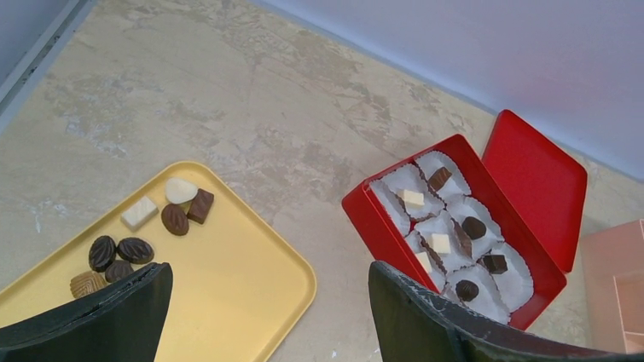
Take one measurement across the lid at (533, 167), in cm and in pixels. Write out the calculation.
Real span ≈ 23.5 cm
Opposite edges: (497, 117), (579, 230)
Apparent span = √((579 - 497)² + (230 - 117)²) = 140 px
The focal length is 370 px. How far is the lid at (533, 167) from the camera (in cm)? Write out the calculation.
Depth = focal length × real span / apparent span = 370 × 23.5 / 140 = 62.1 cm
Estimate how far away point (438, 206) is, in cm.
51.3
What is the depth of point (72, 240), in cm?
35.2
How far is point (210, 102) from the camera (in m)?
0.477
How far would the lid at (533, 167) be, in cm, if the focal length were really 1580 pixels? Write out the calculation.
Depth = focal length × real span / apparent span = 1580 × 23.5 / 140 = 265.2 cm
